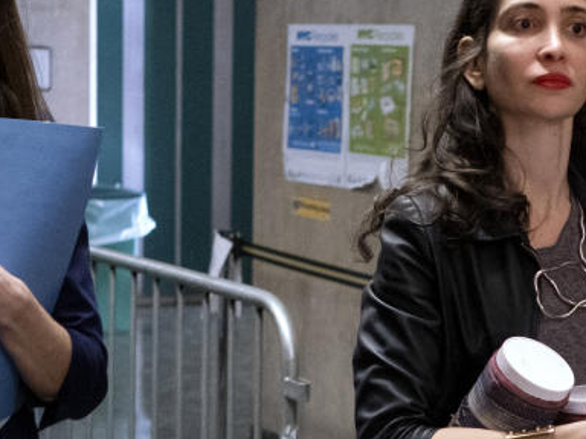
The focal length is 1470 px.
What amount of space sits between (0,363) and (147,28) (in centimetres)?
814

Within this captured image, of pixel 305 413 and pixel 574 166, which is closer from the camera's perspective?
pixel 574 166

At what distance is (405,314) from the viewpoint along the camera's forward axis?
1904 mm

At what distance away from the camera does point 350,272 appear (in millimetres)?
4958

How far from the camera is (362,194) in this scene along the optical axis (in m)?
5.67

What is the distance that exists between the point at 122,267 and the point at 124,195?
404 centimetres

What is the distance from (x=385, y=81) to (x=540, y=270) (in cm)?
360

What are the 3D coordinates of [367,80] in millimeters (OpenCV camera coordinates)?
(281, -530, 5626)

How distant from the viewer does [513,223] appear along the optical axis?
1.96 m

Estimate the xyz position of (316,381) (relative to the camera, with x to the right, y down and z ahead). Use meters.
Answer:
(0.10, 0.67, 5.98)

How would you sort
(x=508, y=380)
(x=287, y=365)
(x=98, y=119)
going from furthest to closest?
1. (x=98, y=119)
2. (x=287, y=365)
3. (x=508, y=380)

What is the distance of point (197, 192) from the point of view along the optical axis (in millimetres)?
10164

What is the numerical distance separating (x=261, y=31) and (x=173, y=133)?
383 centimetres

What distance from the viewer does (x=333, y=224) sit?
583 cm

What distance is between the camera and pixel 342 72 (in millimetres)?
5743

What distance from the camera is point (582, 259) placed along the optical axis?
2014mm

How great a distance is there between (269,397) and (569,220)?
14.0 feet

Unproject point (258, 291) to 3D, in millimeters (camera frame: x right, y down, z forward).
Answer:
(-88, 186, 3746)

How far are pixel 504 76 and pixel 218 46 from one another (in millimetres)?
8193

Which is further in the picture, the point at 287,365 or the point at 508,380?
the point at 287,365

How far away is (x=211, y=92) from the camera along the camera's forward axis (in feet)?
33.2

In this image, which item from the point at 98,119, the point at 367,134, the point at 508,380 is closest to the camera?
the point at 508,380
